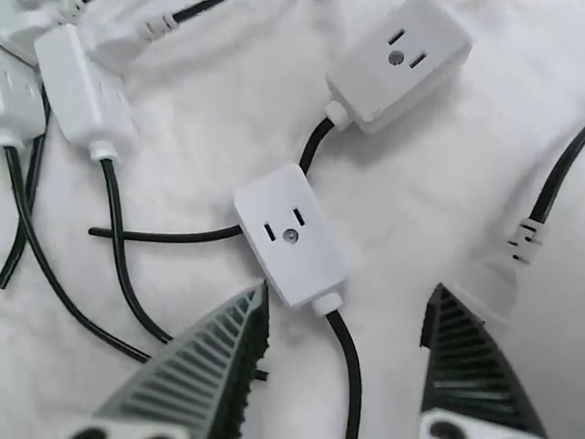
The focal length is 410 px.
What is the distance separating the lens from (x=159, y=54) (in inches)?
7.56

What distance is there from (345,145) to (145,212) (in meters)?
0.094

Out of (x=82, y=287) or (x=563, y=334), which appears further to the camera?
(x=82, y=287)

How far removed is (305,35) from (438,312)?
5.12 inches

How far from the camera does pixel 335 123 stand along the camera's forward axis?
160 mm

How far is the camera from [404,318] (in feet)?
0.531

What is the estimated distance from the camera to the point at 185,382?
8.8 cm

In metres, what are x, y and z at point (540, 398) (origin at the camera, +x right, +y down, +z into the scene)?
(0.090, 0.065, 0.151)

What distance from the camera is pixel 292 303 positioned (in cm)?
15.0

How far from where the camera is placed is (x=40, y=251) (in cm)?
18.8

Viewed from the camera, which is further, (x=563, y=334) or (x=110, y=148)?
(x=110, y=148)

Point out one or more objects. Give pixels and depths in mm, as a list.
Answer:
- loose plug [502, 273]: 143 mm
- white rectangular outlet socket [289, 234]: 154 mm

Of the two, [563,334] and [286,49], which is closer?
[563,334]

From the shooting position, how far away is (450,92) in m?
0.166

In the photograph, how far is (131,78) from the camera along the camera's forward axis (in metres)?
0.194

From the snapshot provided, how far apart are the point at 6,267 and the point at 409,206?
0.182 meters

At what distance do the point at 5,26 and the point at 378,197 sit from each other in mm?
176

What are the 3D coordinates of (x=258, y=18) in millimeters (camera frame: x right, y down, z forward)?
(-16, -89, 184)
